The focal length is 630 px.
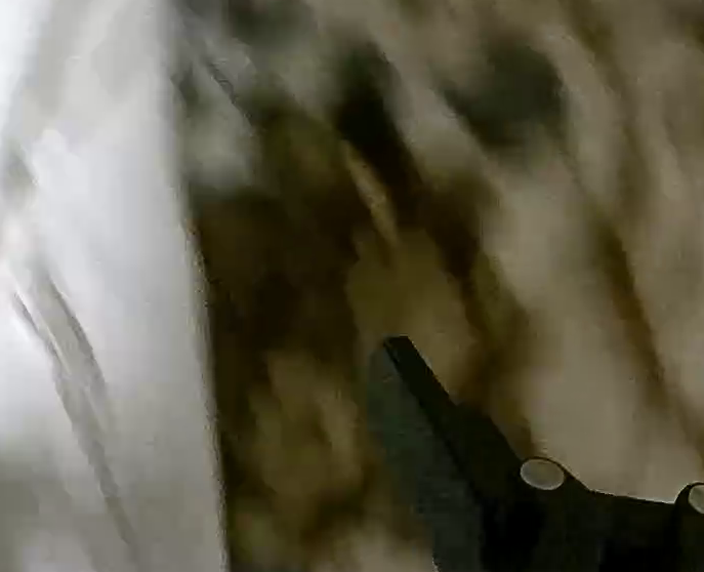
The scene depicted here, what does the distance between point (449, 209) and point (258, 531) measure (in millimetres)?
134

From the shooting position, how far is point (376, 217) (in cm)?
22.2

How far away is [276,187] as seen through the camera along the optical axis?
218 millimetres

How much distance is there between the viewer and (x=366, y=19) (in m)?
0.220

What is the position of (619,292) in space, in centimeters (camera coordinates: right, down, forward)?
(10.7, 0.6, 23.2)

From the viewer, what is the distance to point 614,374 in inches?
9.17

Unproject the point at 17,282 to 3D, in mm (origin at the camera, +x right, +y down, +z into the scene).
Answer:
(-123, 1, 211)

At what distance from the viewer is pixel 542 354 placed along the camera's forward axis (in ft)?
0.752

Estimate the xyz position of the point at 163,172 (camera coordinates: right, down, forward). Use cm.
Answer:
(-6.6, -4.0, 21.3)

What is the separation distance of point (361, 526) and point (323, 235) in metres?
0.109

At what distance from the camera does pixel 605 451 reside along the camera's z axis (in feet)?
0.765

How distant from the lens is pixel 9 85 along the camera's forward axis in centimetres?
20.7

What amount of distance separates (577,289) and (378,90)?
4.14 inches

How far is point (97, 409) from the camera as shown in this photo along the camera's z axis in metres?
0.214

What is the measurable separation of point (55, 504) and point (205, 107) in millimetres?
162

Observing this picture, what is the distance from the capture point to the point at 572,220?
0.751ft

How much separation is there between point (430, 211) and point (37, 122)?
15.0cm

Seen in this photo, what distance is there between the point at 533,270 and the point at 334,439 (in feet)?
0.306
